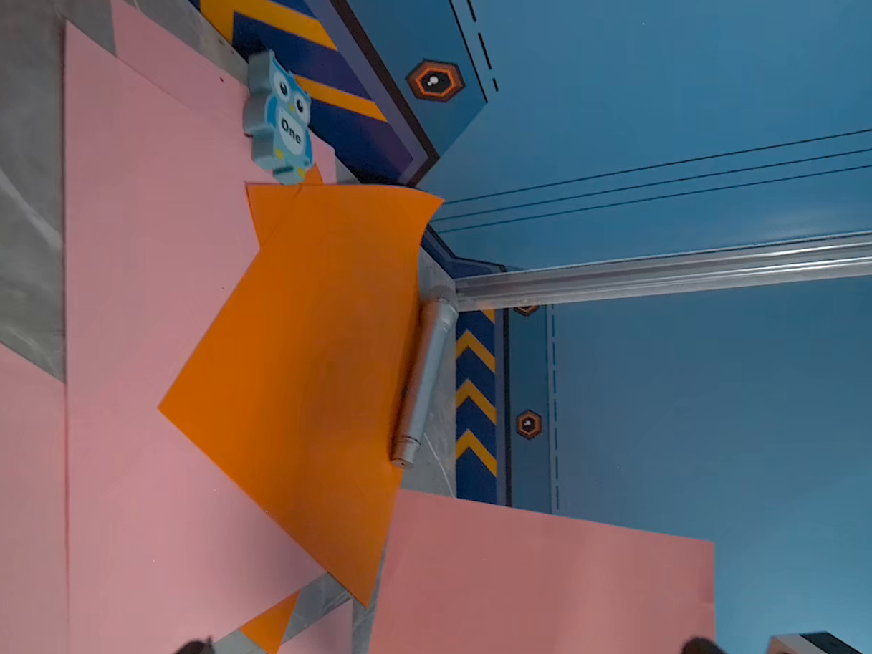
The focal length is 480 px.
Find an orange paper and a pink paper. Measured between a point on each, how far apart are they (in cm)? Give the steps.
Orange paper: at (287, 390), depth ≈ 36.3 cm
Pink paper: at (535, 614), depth ≈ 30.2 cm
Offset in the image plane ≈ 22.0 cm
Depth offset = 36.3 − 30.2 = 6.1 cm
Total distance = √(offset in the image plane² + depth offset²) = √(22.0² + 6.1²) = 22.8 cm
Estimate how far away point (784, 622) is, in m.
0.667
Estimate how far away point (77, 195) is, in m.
0.221
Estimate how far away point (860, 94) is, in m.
0.400
